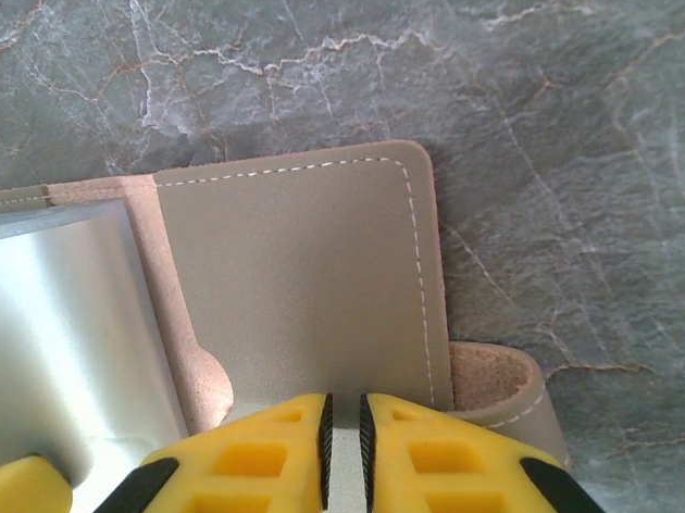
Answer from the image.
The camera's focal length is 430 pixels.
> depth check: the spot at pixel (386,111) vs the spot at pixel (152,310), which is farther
the spot at pixel (152,310)
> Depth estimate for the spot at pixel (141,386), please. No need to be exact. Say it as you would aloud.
eleven centimetres
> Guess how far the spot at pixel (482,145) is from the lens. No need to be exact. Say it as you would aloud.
seven centimetres
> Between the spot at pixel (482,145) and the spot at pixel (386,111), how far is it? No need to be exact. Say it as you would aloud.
two centimetres
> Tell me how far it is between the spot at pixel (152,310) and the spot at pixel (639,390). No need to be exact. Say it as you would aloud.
eleven centimetres
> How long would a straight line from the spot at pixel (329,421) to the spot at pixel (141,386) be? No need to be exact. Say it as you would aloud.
six centimetres
